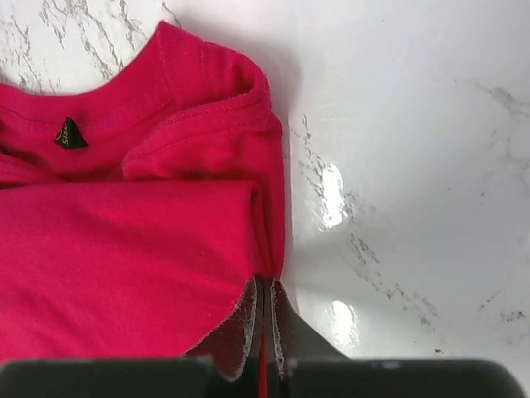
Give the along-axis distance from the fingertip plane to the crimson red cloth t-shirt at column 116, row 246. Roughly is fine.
I'd say 3 centimeters.

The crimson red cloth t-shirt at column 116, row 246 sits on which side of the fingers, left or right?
Left, I think.

